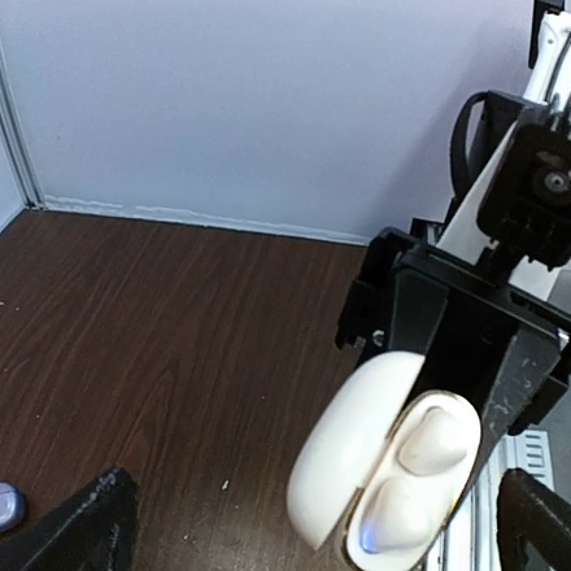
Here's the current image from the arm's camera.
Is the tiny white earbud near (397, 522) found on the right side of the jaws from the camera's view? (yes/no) yes
